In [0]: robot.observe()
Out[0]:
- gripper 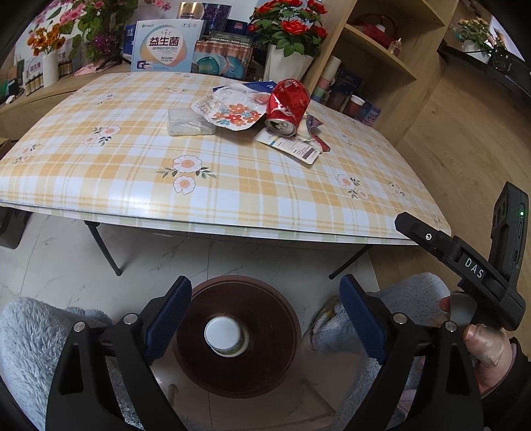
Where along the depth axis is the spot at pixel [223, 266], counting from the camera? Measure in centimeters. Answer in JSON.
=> {"result_cm": 69.4}
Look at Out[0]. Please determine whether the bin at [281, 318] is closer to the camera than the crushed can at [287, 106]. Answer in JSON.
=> {"result": false}
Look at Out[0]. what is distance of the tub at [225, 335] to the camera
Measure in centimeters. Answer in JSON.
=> {"result_cm": 46.0}
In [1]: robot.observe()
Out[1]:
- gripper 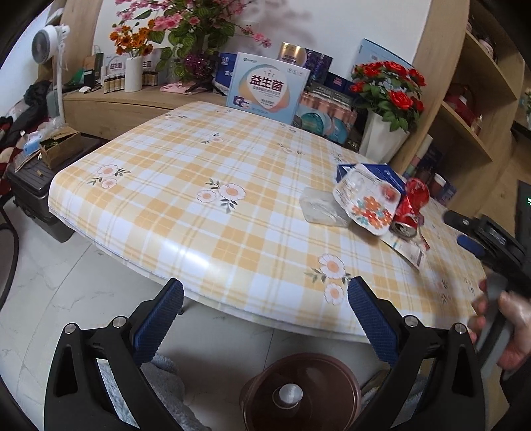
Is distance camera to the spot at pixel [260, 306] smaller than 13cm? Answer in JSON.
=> {"result": false}
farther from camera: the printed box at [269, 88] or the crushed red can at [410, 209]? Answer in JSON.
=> {"result": "printed box"}
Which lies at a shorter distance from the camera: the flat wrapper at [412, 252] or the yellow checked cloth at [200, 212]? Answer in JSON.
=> {"result": "yellow checked cloth"}
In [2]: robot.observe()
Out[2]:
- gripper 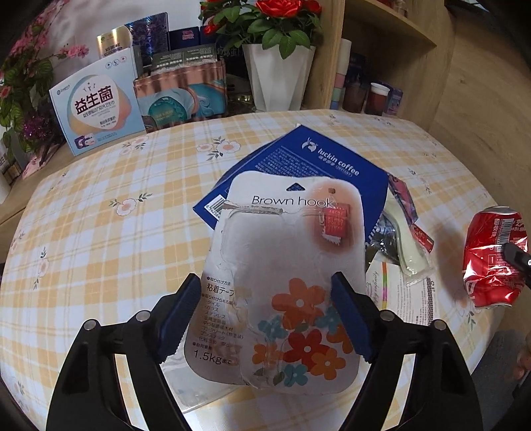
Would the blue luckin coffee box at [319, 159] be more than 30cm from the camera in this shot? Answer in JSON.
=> {"result": false}
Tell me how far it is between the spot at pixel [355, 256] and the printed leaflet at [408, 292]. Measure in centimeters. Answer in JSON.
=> {"result_cm": 8.6}
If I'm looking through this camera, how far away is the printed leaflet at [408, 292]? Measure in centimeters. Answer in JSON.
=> {"result_cm": 14.6}
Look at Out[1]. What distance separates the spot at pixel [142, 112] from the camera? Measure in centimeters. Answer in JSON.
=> {"result_cm": 66.1}
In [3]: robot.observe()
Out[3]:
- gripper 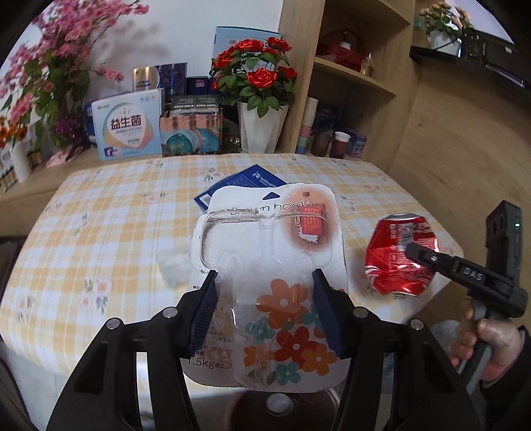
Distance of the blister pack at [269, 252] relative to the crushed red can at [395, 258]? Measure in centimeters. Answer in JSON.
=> {"result_cm": 17.0}
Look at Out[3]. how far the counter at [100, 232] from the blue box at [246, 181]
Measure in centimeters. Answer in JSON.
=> {"result_cm": 30.5}
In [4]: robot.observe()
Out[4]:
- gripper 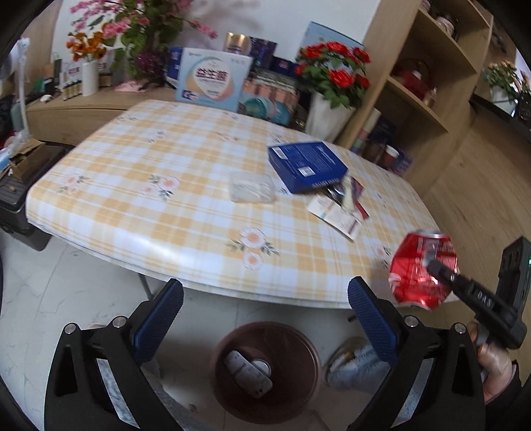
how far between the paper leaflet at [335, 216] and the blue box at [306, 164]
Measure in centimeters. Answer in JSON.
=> {"result_cm": 12.7}
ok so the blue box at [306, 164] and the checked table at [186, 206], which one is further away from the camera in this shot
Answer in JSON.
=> {"result": "blue box"}
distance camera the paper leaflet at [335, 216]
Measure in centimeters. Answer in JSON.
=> {"result_cm": 37.3}
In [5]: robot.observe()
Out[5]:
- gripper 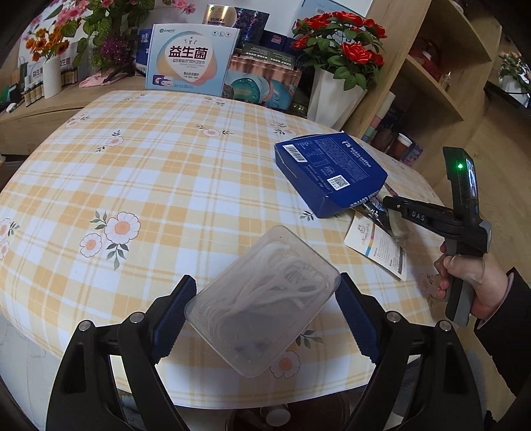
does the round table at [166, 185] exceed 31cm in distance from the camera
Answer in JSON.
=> {"result": false}
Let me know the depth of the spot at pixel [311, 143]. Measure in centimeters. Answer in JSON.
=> {"result_cm": 28.8}
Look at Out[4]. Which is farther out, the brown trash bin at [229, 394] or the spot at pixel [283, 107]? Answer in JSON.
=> {"result": "spot at pixel [283, 107]"}
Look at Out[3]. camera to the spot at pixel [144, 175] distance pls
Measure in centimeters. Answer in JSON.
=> {"result_cm": 45.5}
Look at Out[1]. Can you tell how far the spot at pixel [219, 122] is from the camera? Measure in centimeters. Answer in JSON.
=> {"result_cm": 47.7}
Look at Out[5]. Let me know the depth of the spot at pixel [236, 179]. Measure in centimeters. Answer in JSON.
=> {"result_cm": 25.7}
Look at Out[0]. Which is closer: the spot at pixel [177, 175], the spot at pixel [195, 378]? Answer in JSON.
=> {"result": "spot at pixel [177, 175]"}
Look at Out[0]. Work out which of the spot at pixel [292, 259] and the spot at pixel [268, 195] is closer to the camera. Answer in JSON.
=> {"result": "spot at pixel [268, 195]"}
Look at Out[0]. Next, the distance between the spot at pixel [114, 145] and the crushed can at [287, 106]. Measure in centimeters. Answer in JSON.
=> {"result_cm": 28.1}
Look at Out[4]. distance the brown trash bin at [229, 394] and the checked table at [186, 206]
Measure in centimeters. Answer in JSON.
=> {"result_cm": 43.8}
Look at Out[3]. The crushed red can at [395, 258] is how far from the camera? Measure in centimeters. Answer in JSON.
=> {"result_cm": 20.4}
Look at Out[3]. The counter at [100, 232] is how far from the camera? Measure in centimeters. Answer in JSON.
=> {"result_cm": 29.4}
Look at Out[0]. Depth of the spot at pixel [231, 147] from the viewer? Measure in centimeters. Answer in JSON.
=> {"result_cm": 29.5}
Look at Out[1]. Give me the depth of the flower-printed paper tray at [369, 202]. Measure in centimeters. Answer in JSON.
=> {"result_cm": 30.2}
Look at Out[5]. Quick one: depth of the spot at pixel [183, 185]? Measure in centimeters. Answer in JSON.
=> {"result_cm": 22.3}
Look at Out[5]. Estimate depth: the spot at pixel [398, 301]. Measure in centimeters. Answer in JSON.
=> {"result_cm": 20.8}
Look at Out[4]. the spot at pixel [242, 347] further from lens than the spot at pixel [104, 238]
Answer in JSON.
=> {"result": true}
